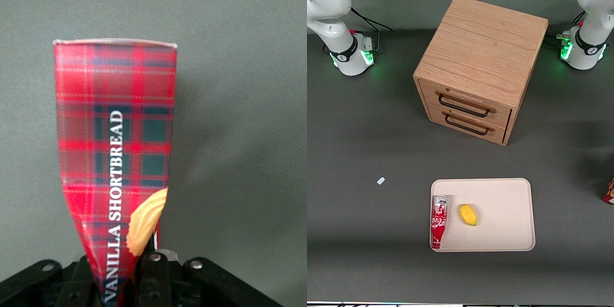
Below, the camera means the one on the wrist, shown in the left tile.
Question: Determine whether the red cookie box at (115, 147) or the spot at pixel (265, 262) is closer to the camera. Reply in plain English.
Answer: Of the red cookie box at (115, 147) and the spot at pixel (265, 262), nearest the camera position is the red cookie box at (115, 147).

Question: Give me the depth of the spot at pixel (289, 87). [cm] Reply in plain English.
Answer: From the lens, the spot at pixel (289, 87) is about 18.1 cm away.

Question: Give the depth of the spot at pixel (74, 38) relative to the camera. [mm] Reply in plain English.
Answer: The z-distance from the camera to the spot at pixel (74, 38) is 173 mm.

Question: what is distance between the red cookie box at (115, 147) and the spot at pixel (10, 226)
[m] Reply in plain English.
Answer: Straight-line distance, the red cookie box at (115, 147) to the spot at pixel (10, 226): 0.173 m.

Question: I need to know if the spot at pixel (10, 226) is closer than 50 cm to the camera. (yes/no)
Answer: yes

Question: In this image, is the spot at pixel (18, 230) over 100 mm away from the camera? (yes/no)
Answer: yes

